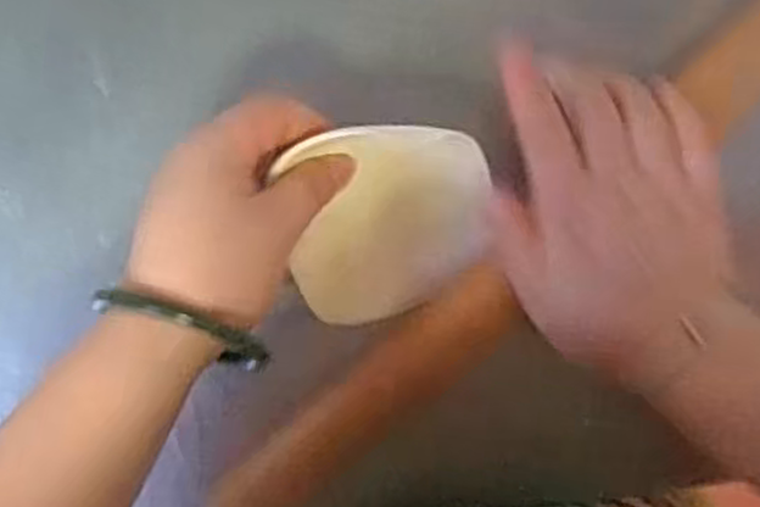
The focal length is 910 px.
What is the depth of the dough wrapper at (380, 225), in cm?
38.8
